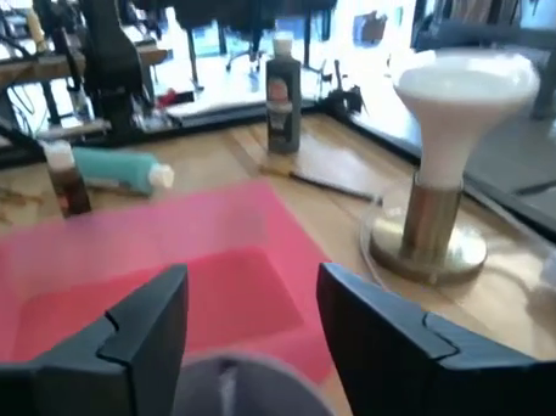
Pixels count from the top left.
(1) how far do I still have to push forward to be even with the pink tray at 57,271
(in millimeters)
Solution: 227 mm.
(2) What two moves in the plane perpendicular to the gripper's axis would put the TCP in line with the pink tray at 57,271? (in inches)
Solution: Left: 6 in, down: 5 in.
